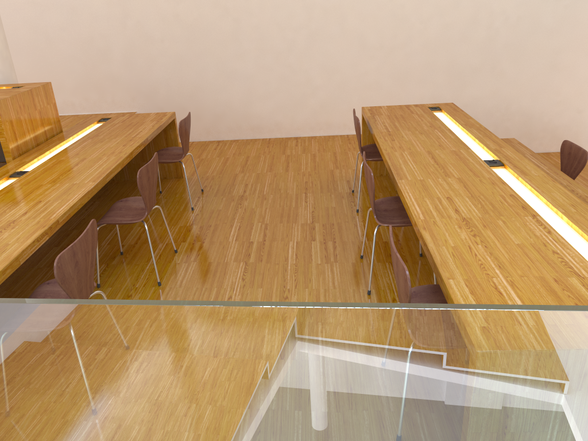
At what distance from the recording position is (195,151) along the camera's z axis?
5.49 metres

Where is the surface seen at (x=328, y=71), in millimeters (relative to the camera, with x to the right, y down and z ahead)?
(371, -1620, 5537)

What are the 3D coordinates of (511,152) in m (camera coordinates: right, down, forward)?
(1.25, -0.39, 2.94)

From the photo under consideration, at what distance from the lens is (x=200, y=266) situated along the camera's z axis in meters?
3.14

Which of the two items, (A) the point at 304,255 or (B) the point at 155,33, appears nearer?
(A) the point at 304,255

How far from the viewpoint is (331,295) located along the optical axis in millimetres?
2766

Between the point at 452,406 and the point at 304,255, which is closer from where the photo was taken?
the point at 452,406

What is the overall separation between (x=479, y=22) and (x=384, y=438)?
497cm

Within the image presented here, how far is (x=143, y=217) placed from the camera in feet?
9.41

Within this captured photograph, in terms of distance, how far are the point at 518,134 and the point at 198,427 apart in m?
5.35

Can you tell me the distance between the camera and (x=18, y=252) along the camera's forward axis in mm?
2067

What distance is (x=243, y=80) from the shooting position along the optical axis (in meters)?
5.60

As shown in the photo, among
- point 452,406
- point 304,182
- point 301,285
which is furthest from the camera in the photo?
point 304,182

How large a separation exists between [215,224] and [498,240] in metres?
2.22

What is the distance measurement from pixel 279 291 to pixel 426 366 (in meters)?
1.54

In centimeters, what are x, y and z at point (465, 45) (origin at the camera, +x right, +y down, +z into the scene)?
(182, -186, 539)

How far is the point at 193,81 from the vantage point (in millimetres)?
5616

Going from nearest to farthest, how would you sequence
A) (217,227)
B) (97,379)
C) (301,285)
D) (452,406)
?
(452,406) < (97,379) < (301,285) < (217,227)

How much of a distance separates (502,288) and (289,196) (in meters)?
2.64

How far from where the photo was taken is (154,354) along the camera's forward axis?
143cm

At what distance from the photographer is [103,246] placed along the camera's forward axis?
3477 millimetres

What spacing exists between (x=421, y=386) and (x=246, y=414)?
51cm

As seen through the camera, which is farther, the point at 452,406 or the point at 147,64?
the point at 147,64
